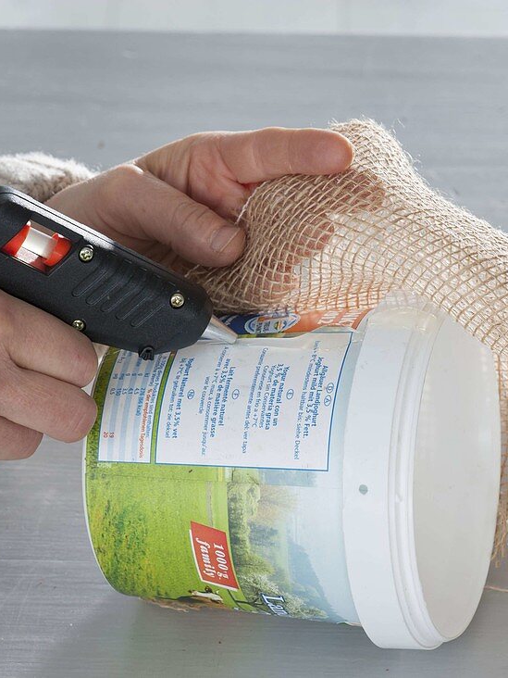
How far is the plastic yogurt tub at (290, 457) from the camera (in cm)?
87.2
